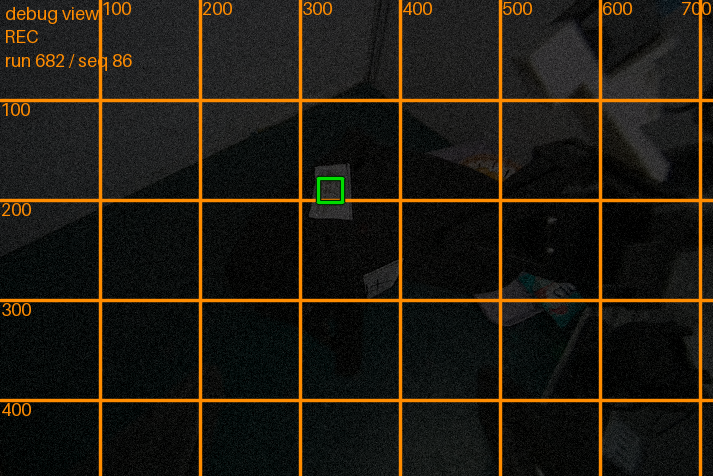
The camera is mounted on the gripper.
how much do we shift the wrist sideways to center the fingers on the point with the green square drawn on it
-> 0.4 inches to the left.
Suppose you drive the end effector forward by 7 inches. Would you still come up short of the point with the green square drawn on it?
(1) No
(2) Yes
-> 1
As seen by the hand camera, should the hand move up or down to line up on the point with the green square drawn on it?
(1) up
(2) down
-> 1
